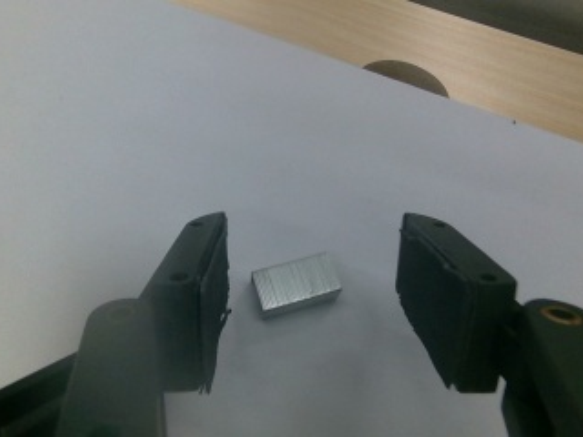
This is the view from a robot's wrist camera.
I'd like the real length of the staple block, please. A rough figure will do.
roughly 24 mm

Can you estimate how wide the staple block actually is? A rough figure will do.
roughly 14 mm

Range to the staple block? A rough figure will do.
roughly 113 mm

